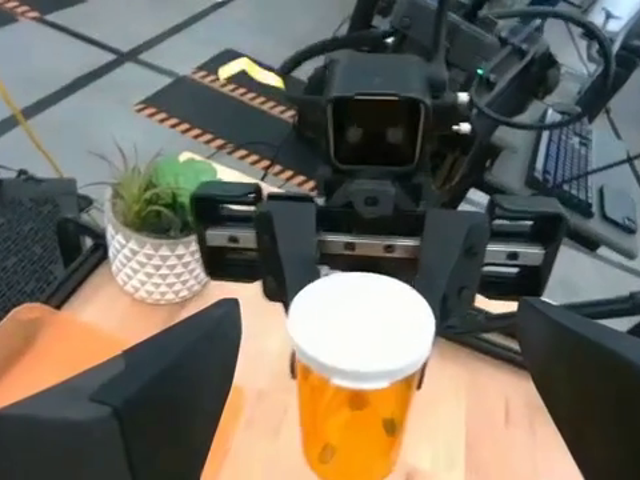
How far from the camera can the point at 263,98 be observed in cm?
253.1

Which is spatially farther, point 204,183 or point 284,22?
point 284,22

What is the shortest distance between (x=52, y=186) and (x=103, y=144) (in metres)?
1.06

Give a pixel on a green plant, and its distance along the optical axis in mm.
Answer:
(158, 240), 480 mm

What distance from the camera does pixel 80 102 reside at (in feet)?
6.84

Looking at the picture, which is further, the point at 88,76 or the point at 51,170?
the point at 88,76

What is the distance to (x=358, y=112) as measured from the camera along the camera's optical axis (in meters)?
0.19

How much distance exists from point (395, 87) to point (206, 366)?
5.83 inches

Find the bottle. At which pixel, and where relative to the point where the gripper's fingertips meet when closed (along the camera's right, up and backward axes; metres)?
[359,367], offset (-0.005, -0.013, -0.004)

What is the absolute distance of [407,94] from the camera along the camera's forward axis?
7.29 inches

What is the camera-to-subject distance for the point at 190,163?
1.762 feet

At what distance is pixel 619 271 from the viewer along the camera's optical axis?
2.39m

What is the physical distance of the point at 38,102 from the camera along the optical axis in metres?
2.01

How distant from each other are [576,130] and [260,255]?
120.6 cm

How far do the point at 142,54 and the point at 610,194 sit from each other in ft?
8.09

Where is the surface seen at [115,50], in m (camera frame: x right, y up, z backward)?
(-1.136, 1.058, -2.455)

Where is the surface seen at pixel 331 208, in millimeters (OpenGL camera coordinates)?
(6, 15, -214)

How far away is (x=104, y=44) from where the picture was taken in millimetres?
2469

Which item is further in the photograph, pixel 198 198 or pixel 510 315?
pixel 510 315
